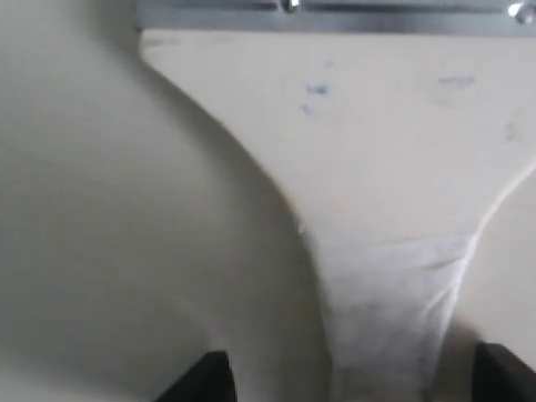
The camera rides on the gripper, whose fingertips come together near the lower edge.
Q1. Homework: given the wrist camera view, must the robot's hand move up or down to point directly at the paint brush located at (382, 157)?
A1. It's up.

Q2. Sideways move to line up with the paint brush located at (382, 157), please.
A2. Around 0.5 cm right.

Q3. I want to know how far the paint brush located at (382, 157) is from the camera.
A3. Estimated at 10.0 cm.

